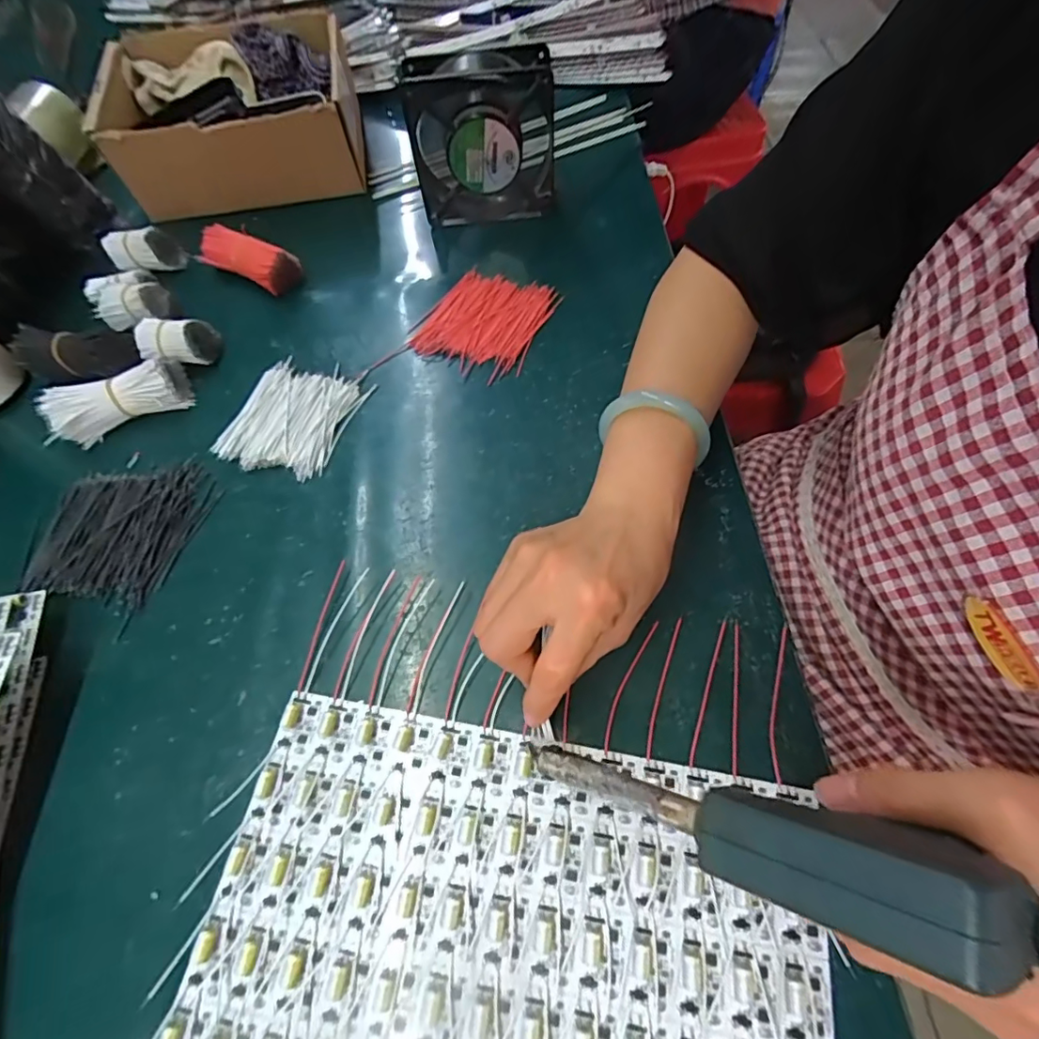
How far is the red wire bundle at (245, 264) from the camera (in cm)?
46.7
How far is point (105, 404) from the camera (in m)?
0.38
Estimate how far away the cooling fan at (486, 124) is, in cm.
46.1
